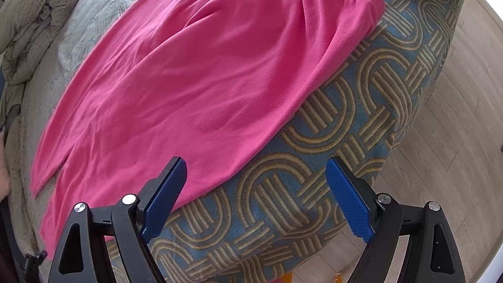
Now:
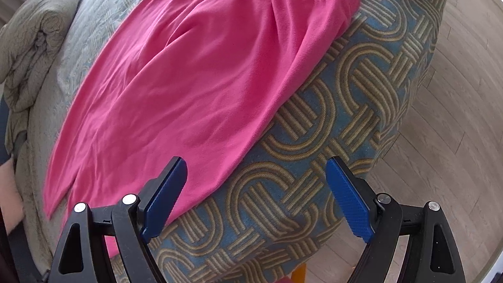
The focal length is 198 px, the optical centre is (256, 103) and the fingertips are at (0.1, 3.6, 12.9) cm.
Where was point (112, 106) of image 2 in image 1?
[118, 84]
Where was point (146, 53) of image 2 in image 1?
[161, 33]
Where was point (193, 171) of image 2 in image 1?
[204, 158]
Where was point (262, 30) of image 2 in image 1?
[290, 23]
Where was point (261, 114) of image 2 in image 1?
[285, 104]
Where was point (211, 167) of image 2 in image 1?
[225, 154]
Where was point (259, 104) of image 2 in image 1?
[282, 95]
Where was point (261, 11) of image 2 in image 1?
[290, 5]
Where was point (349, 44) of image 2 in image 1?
[370, 48]
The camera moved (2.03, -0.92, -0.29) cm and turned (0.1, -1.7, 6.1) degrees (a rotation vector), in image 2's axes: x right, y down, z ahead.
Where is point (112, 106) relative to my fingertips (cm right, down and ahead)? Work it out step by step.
In image 1: (118, 84)
Lens distortion: too large to triangulate
Estimated depth: about 18.1 cm
Right of the camera: about -16.3 cm
Down from the camera: about 0.4 cm
Offset = (right, down, depth) - fingertips = (-16.3, 0.4, 18.1) - (0.1, 3.6, 12.9) = (-16.4, -3.2, 5.2) cm
Between the fingers? no
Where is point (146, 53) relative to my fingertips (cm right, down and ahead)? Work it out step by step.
In image 1: (161, 33)
Lens distortion: too large to triangulate
Estimated depth: about 19.3 cm
Right of the camera: about -12.4 cm
Down from the camera: about -5.5 cm
Offset = (right, down, depth) - fingertips = (-12.4, -5.5, 19.3) - (0.1, 3.6, 12.9) = (-12.5, -9.1, 6.4) cm
Between the fingers? no
